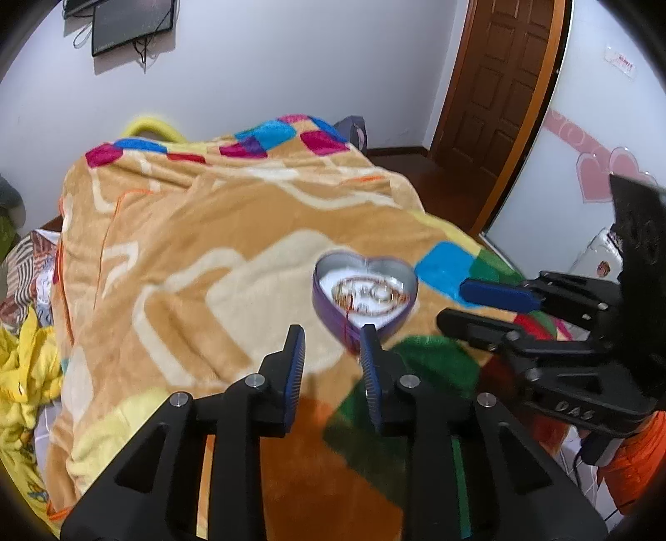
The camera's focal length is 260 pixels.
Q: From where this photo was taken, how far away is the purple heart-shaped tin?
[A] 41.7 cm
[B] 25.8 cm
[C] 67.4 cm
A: B
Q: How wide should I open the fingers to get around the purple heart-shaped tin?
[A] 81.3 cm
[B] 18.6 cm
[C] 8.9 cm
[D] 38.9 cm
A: C
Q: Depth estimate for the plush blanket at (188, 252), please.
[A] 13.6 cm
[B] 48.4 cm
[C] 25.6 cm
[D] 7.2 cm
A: C
